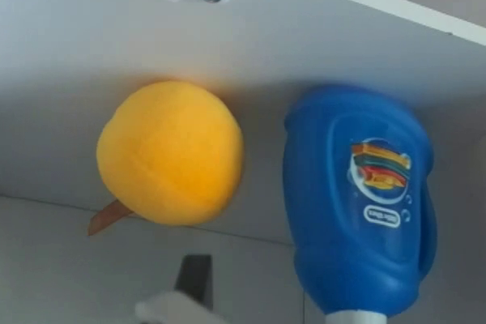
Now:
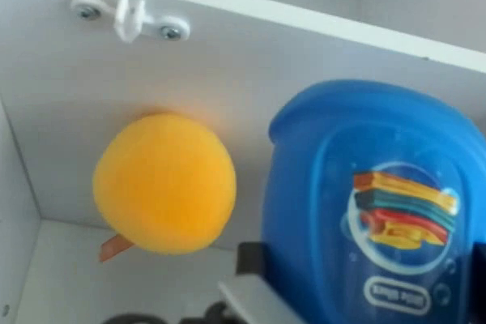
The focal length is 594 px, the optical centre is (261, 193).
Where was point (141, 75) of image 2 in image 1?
[161, 39]
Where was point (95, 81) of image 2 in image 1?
[108, 43]
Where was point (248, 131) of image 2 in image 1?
[254, 103]
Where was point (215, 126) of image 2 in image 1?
[223, 97]
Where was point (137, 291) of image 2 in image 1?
[102, 271]
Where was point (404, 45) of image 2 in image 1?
[432, 20]
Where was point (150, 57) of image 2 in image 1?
[178, 20]
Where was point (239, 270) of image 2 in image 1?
on the gripper
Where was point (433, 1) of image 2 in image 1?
out of view
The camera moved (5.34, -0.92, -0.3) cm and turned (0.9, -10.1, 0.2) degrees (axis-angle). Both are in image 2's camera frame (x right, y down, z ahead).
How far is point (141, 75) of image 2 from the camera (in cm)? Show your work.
Same point in image 1: (161, 39)
Lens distortion: small
With the camera's turn undone = (161, 39) rotated by (-0.9, 10.1, -0.2) degrees = (266, 51)
Parallax in x = 266 - 141 = 125 px
Pixels from centre = 266 - 261 = 5 px
Depth = (focal length * move right - pixels from centre * move ahead) / parallax = (594 * 5.34 - 5 * (-0.3)) / 125 = (3171.96 - (-1.5)) / 125 = 3173.46 / 125 = 25.4 cm
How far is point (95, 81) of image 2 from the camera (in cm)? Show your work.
Same point in image 1: (108, 43)
Lens distortion: small
With the camera's turn undone = (108, 43) rotated by (-0.9, 10.1, -0.2) degrees = (216, 57)
Parallax in x = 216 - 95 = 121 px
Pixels from centre = 216 - 261 = -45 px
Depth = (focal length * move right - pixels from centre * move ahead) / parallax = (594 * 5.34 - (-45) * (-0.3)) / 121 = (3171.96 - 13.5) / 121 = 3158.46 / 121 = 26.1 cm
